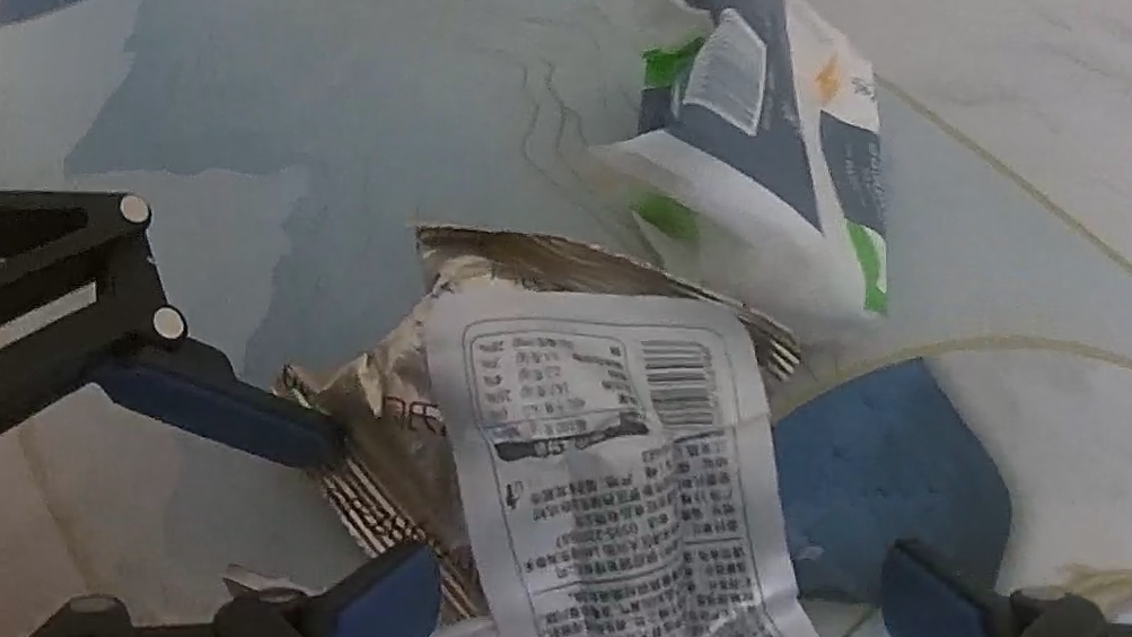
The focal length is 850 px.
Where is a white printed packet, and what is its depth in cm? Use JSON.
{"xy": [606, 428], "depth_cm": 16.4}
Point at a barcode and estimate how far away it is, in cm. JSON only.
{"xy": [726, 81], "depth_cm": 17.7}
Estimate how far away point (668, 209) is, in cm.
20.7
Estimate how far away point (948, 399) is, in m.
0.220
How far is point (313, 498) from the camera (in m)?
0.196
